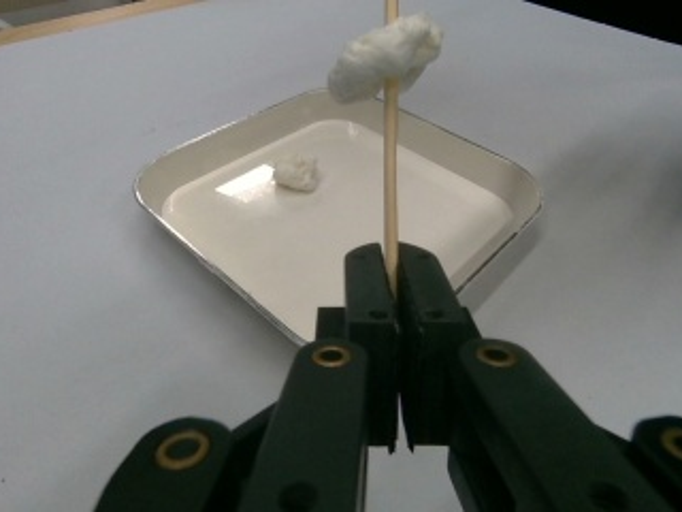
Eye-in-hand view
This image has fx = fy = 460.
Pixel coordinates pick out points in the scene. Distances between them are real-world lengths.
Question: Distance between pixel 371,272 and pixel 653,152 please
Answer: 27.8 centimeters

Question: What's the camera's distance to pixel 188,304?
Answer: 18.3 centimeters

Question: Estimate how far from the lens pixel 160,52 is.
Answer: 34.9 centimeters

